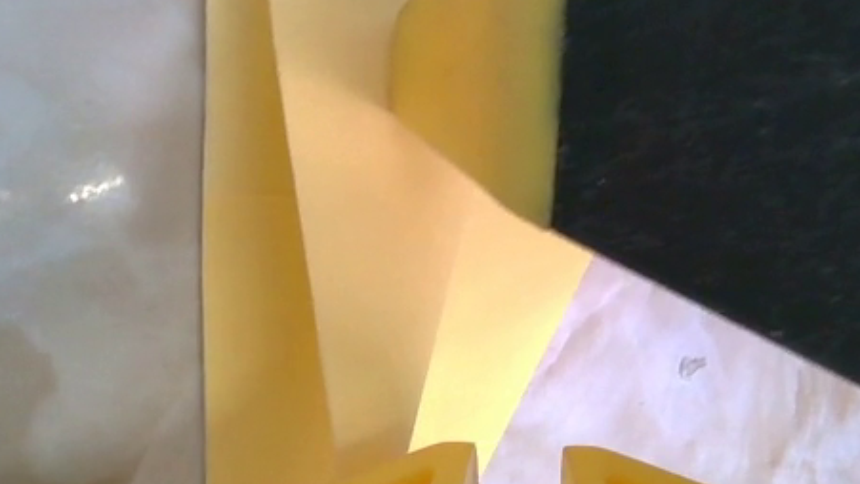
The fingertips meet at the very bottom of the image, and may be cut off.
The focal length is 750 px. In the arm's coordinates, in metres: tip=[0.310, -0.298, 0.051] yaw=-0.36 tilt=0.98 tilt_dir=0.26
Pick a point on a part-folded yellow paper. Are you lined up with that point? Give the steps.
Part-folded yellow paper: pixel (378, 303)
Where the gripper would land if lowered vertically: (357, 436)
Error right in the picture ≈ 0.004 m
Error up in the picture ≈ 0.020 m
Picture right, in the arm's axes = (cos(yaw), sin(yaw)) = (cos(-0.36), sin(-0.36)) = (0.936, -0.352)
Picture up, in the arm's axes = (-sin(yaw), cos(yaw)) = (0.352, 0.936)
Move = error right × picture right + error up × picture up = 0.004 × (0.936, -0.352) + 0.020 × (0.352, 0.936) = (0.011, 0.017) m
Goal = tip + move = (0.310, -0.298) + (0.011, 0.017) = (0.321, -0.281) m
Length of the move = √(0.011² + 0.017²) = 0.02025 m
Lined up (within 0.02 m)? 0.02025 ≥ 0.02, so no
